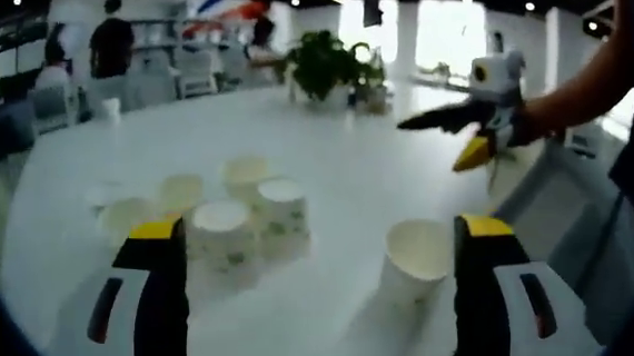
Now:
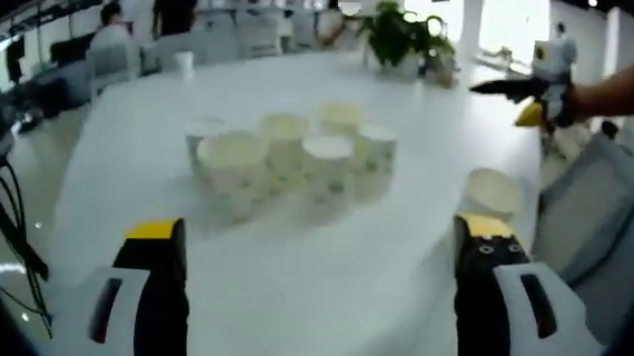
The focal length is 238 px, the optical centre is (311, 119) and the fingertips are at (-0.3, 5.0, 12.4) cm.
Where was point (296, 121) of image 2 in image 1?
[192, 185]
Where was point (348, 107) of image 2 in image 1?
[255, 160]
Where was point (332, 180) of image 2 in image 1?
[229, 251]
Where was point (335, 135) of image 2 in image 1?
[231, 200]
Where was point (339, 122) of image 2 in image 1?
[242, 182]
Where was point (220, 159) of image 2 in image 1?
[115, 234]
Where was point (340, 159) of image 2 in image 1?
[234, 230]
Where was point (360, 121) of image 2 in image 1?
[264, 179]
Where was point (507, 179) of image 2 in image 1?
[438, 228]
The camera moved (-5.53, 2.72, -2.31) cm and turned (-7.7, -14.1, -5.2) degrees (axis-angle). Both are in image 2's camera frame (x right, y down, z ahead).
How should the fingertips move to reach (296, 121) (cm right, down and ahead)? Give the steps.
Same point in image 1: (192, 185)
Lens distortion: too large to triangulate
Estimated depth ≈ 28.9 cm
Right of the camera = (x − centre x) × depth ÷ focal length = (296 − 311) × 28.9 ÷ 238 = -1.8 cm
Down from the camera = (y − centre y) × depth ÷ focal length = (121 − 119) × 28.9 ÷ 238 = 0.2 cm
From the fingertips = (right, down, depth) − fingertips = (-1.8, 0.2, 28.9) − (-0.3, 5.0, 12.4) = (-1.5, -4.8, 16.5) cm
If I closed now, would that point be between the fingertips? no
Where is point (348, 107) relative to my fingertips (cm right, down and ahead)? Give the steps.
Same point in image 1: (255, 160)
Lens distortion: too large to triangulate
Estimated depth ≈ 34.8 cm
Right of the camera = (x − centre x) × depth ÷ focal length = (348 − 311) × 34.8 ÷ 238 = 5.4 cm
Down from the camera = (y − centre y) × depth ÷ focal length = (107 − 119) × 34.8 ÷ 238 = -1.8 cm
From the fingertips = (right, down, depth) − fingertips = (5.4, -1.8, 34.8) − (-0.3, 5.0, 12.4) = (5.7, -6.8, 22.4) cm
If I closed now, would that point be between the fingertips? no
